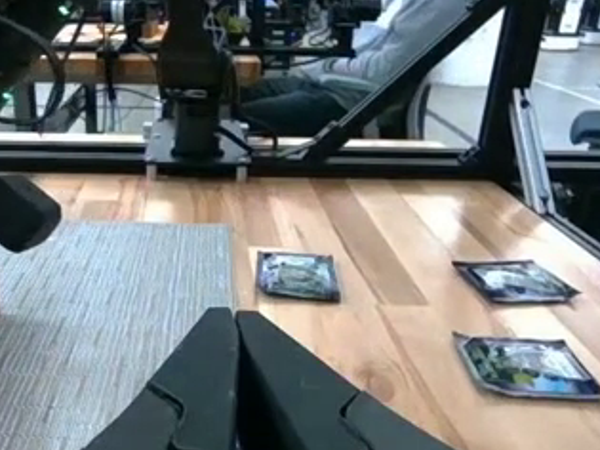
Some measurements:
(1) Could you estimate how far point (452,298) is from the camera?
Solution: around 51.3 centimeters
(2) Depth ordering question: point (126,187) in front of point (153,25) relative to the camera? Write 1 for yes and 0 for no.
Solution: 1
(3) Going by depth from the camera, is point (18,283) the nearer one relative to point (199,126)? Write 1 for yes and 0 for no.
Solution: 1
